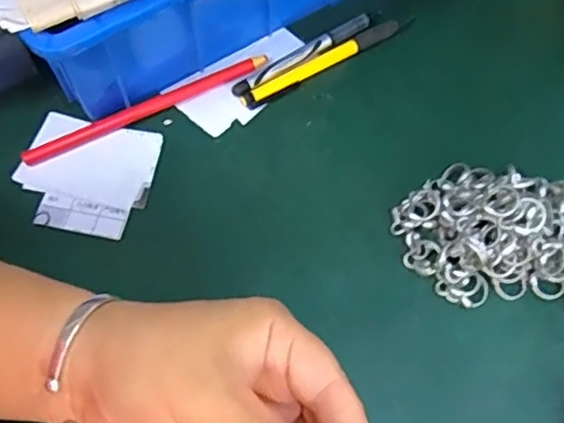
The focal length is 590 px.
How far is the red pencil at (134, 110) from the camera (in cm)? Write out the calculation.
Edge pixels: (22, 161), (267, 57)
True span across the view ≈ 17.5 cm
Span in pixels = √((267 − 22)² + (161 − 57)²) = 266 px
Distance from the camera = focal length × true span ÷ span in pixels = 590 × 17.5 ÷ 266 = 38.8 cm
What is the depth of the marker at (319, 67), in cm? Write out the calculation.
Edge pixels: (242, 102), (398, 22)
True span across the view ≈ 11.9 cm
Span in pixels = √((398 − 242)² + (102 − 22)²) = 175 px
Distance from the camera = focal length × true span ÷ span in pixels = 590 × 11.9 ÷ 175 = 40.1 cm
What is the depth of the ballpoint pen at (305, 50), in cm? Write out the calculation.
Edge pixels: (232, 92), (379, 13)
True span across the view ≈ 11.5 cm
Span in pixels = √((379 − 232)² + (92 − 13)²) = 167 px
Distance from the camera = focal length × true span ÷ span in pixels = 590 × 11.5 ÷ 167 = 40.6 cm
